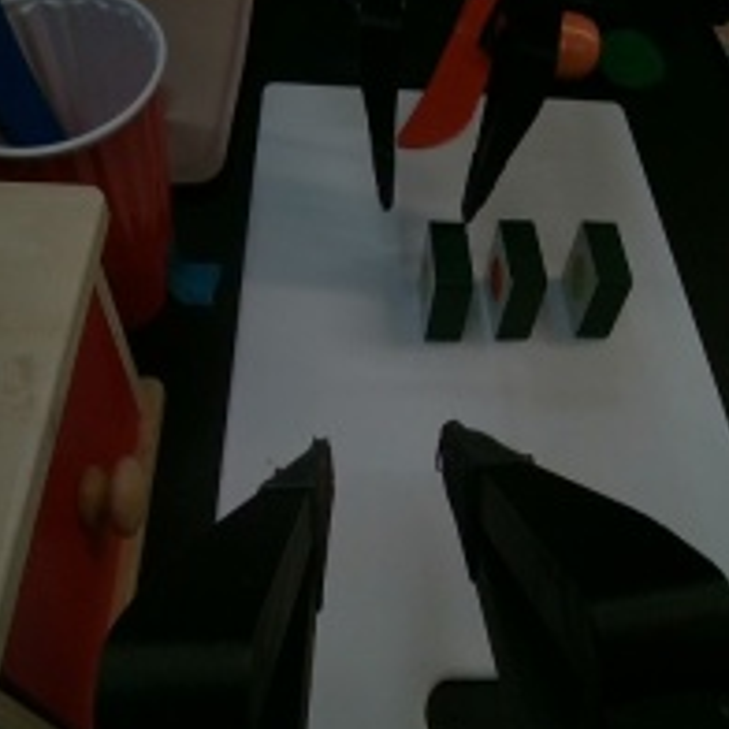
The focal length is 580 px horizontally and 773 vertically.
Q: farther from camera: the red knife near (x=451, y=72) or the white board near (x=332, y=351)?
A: The red knife.
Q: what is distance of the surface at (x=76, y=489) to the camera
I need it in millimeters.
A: 209 mm.
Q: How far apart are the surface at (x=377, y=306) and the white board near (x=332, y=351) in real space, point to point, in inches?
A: 1.4 in.
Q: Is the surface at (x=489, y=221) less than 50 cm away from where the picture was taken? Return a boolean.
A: True
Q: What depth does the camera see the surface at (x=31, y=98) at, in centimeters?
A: 26.8 cm.
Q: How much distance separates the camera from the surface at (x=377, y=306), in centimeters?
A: 33.7 cm.
